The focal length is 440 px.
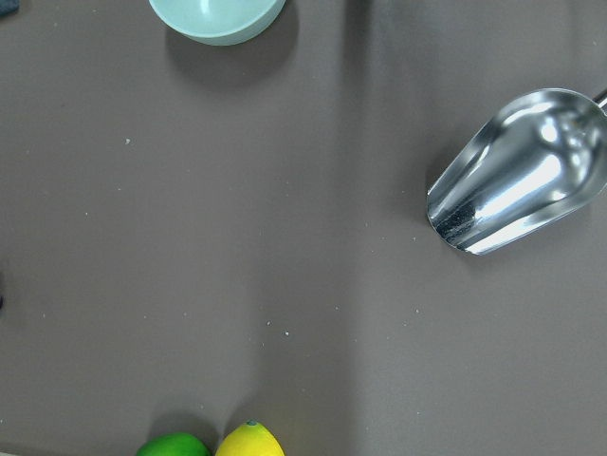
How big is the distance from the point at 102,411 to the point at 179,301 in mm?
133

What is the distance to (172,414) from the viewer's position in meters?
0.416

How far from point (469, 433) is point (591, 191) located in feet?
0.724

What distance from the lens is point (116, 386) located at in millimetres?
427

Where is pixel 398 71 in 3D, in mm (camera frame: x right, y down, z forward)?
(86, -141, 399)

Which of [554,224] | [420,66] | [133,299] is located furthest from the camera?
[133,299]

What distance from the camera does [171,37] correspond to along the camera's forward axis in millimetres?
440

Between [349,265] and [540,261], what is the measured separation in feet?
0.526

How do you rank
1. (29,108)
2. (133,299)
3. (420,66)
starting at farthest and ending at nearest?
(29,108)
(133,299)
(420,66)

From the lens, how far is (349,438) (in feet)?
1.271

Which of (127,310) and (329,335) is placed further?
(127,310)

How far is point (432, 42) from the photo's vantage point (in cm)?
39.6

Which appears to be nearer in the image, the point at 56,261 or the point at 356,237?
the point at 356,237

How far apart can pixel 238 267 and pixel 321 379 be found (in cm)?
12.7

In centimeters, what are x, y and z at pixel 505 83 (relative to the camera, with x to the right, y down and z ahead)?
(17.5, -12.5, 38.3)

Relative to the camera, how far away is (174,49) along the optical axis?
439 millimetres

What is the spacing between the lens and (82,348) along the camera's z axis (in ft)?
1.427

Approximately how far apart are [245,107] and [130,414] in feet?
1.035

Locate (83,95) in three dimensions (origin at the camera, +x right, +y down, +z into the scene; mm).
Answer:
(-228, -135, 452)

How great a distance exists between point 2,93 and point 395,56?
41.4 centimetres

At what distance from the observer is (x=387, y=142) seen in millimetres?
397

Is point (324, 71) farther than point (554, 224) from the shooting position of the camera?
Yes

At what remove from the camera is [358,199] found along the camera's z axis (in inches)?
15.69
